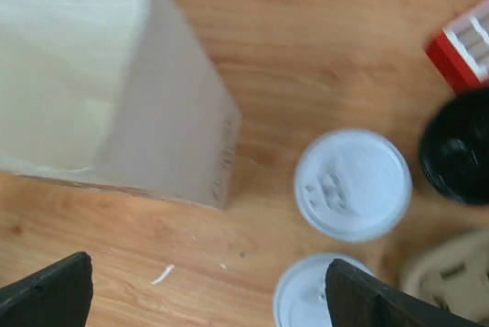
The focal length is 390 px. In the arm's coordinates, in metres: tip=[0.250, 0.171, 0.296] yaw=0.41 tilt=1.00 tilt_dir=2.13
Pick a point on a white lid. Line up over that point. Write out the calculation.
White lid: pixel (352, 174)
Spot straight below the gripper: (280, 256)
Gap right in the picture ≈ 0.067 m
Gap up in the picture ≈ 0.064 m
Picture right, in the arm's axes = (cos(yaw), sin(yaw)) = (cos(0.41), sin(0.41)) = (0.917, 0.399)
Picture up, in the arm's axes = (-sin(yaw), cos(yaw)) = (-0.399, 0.917)
Move = gap right × picture right + gap up × picture up = 0.067 × (0.917, 0.399) + 0.064 × (-0.399, 0.917) = (0.036, 0.085) m
Target = tip + move = (0.250, 0.171) + (0.036, 0.085) = (0.286, 0.256) m
Distance to move = √(0.036² + 0.085²) = 0.092 m
Lined up before the move (within 0.02 m)? 0.092 ≥ 0.02, so no
